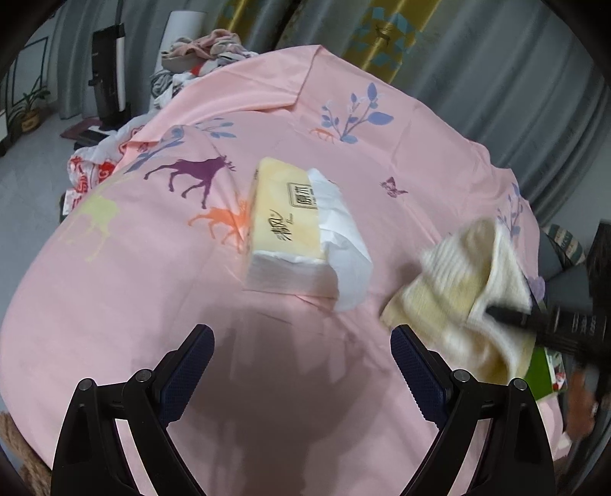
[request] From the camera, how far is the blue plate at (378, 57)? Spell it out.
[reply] Not found
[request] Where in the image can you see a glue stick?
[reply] Glue stick not visible
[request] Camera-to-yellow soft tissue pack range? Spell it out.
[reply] Sixteen centimetres
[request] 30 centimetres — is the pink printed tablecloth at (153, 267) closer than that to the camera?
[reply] Yes
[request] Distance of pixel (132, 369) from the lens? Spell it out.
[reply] Eleven centimetres
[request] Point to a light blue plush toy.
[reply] Light blue plush toy not visible
